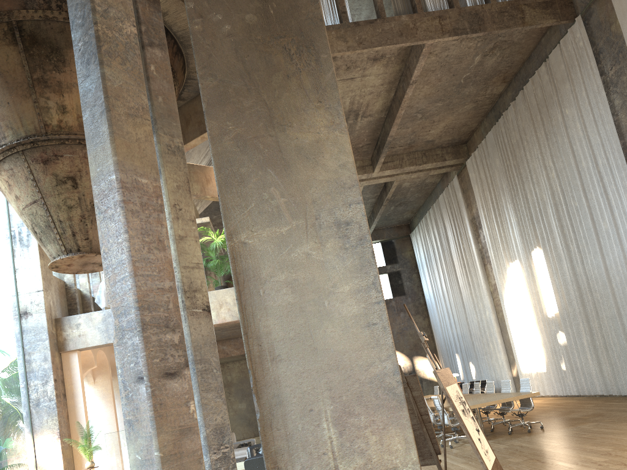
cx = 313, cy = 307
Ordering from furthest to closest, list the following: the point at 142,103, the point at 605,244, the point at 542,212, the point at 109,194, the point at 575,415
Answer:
the point at 542,212
the point at 605,244
the point at 575,415
the point at 142,103
the point at 109,194

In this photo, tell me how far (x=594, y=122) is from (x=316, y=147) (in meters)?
10.7

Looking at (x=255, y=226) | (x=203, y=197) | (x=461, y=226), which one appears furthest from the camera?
(x=461, y=226)

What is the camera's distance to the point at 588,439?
336 inches

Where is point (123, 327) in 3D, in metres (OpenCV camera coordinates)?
(-1.15, 0.12, 3.26)

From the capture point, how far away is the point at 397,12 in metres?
12.6

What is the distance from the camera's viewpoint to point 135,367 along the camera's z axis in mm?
3176

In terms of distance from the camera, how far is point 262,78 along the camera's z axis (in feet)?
14.1

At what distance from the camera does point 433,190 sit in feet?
78.8

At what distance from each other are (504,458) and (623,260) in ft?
21.1

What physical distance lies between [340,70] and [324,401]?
11.9m

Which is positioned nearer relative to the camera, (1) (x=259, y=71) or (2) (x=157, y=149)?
(1) (x=259, y=71)

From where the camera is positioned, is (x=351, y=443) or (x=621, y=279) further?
(x=621, y=279)

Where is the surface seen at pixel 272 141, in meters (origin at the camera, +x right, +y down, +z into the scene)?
(-0.32, -1.31, 4.22)

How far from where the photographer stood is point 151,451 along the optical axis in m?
3.07

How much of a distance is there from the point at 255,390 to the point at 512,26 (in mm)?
12078

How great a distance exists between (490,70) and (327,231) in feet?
43.9

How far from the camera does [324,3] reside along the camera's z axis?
1252cm

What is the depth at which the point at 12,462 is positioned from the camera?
41656mm

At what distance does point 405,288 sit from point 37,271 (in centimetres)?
2051

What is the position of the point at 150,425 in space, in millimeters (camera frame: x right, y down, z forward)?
(-933, 671, 3077)

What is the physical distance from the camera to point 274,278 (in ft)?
13.2

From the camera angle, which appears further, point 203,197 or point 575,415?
point 575,415
